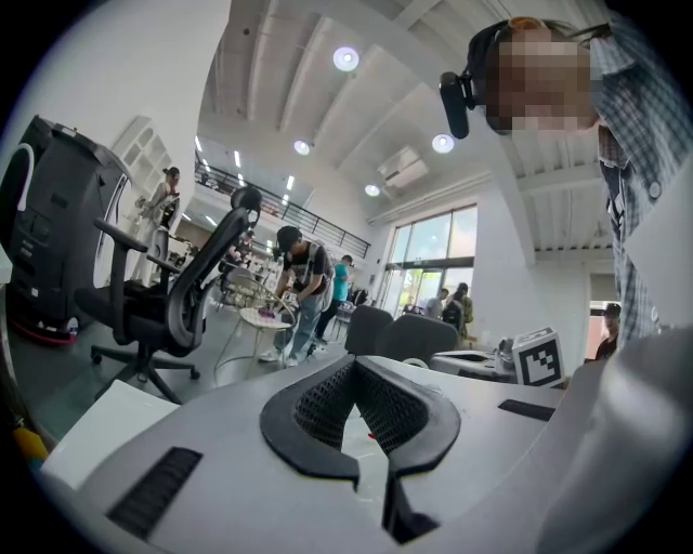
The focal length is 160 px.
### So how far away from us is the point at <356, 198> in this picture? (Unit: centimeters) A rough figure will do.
about 640 cm

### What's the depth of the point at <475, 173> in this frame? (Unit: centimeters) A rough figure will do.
about 331 cm

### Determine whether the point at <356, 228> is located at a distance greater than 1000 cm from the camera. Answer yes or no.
no

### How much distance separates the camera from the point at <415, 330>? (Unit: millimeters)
about 739 mm

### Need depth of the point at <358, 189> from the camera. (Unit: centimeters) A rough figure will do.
about 635 cm

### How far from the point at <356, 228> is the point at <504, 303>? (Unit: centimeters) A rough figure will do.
about 550 cm

